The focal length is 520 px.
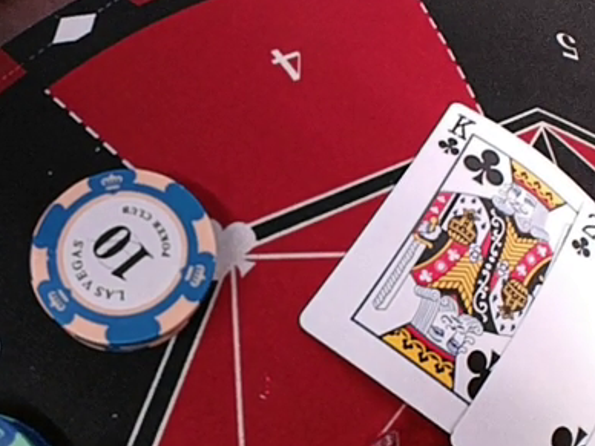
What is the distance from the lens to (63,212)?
0.10 meters

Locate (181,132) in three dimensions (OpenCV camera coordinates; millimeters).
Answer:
(-30, -24, 134)

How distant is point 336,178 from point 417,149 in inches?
1.06

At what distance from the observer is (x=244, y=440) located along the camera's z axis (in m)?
0.10

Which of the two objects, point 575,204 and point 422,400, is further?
point 575,204

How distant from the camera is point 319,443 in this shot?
106 mm

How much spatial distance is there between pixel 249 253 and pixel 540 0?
0.16 m

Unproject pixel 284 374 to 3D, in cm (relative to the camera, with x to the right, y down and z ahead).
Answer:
(-0.3, 3.3, 11.2)

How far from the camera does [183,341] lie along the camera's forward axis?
4.37 inches

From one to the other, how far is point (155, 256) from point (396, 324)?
0.186ft

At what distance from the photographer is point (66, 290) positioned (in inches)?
3.85

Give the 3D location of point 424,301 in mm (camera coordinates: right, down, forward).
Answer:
(30, 19, 122)

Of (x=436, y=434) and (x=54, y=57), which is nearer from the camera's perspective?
(x=436, y=434)

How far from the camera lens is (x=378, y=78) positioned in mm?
152

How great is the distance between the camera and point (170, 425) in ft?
0.34

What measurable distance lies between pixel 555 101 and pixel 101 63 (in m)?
0.15

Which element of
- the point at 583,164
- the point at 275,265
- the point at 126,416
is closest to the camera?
the point at 126,416

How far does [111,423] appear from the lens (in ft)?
0.33

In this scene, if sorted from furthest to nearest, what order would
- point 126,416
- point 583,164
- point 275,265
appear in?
1. point 583,164
2. point 275,265
3. point 126,416

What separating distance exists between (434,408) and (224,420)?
47 mm

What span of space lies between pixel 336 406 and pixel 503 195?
0.241 feet

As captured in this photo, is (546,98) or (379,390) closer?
(379,390)

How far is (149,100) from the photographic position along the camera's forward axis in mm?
137
